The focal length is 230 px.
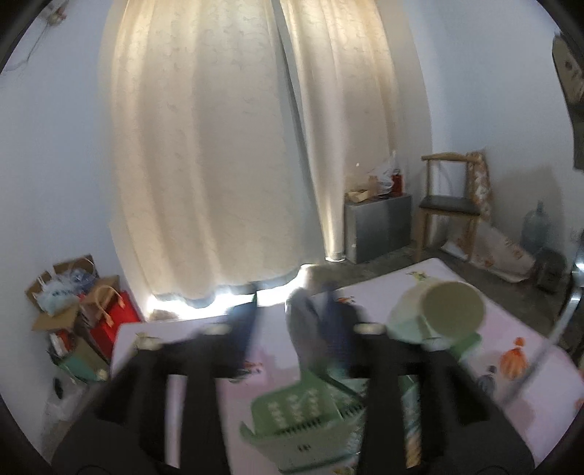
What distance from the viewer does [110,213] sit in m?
0.893

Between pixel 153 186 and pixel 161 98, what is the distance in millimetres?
510

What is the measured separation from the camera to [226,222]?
3.906 ft

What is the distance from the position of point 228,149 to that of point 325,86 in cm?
71.5

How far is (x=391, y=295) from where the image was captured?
43.7 cm

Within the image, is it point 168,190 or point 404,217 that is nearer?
point 168,190

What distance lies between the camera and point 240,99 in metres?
1.084

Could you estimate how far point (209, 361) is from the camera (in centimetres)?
6.5

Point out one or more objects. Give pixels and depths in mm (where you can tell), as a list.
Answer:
- grey cabinet (376,226): 1474 mm
- long metal handle (548,343)
- pale green cup (450,310)
- red bag (112,318): 753 mm
- green slotted utensil basket (307,413)
- dark spoon (304,328)

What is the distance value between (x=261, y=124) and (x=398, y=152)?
102.8 centimetres

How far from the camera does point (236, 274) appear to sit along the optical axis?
4.215 ft

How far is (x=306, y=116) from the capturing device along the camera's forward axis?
4.138ft

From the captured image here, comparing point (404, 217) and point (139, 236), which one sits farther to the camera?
point (404, 217)

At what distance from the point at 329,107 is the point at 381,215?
0.791 m

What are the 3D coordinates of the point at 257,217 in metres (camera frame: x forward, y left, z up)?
(1.239, 0.201, 0.090)

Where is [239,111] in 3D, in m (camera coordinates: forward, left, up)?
(1.098, 0.300, 0.683)

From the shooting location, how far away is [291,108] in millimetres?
1197
